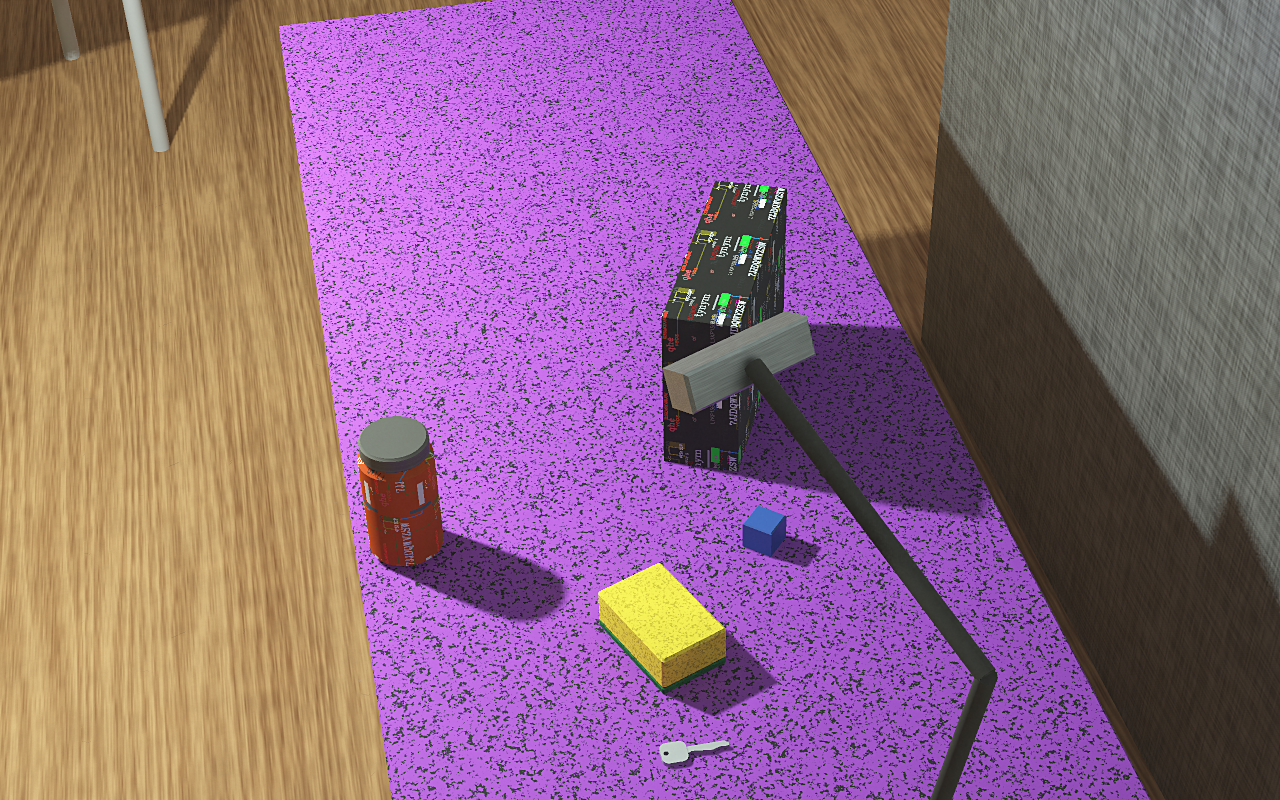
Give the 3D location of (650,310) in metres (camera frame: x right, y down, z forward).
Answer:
(0.010, -0.085, 1.884)

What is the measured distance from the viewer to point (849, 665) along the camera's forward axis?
5.004 feet

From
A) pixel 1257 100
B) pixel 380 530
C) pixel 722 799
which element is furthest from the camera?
pixel 1257 100

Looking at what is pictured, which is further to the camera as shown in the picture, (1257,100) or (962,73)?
(962,73)

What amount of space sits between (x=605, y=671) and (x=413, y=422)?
0.25 m

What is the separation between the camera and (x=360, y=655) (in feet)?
7.87

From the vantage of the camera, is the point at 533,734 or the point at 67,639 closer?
the point at 533,734

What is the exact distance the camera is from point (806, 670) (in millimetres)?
1522

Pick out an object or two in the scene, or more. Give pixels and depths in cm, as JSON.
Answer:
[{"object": "jar", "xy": [400, 491], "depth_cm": 156.2}, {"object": "key", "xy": [682, 752], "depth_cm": 145.7}]

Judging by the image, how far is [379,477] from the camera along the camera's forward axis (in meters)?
1.56

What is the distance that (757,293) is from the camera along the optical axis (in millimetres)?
1671

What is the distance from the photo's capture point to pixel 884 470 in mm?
1699

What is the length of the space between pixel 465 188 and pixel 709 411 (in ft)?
1.67

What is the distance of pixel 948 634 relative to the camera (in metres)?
1.07

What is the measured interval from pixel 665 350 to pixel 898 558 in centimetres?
57.6

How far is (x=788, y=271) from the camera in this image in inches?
75.89

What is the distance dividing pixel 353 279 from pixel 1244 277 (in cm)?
83.8

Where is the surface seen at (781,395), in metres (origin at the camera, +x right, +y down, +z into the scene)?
(0.080, -0.003, 1.129)
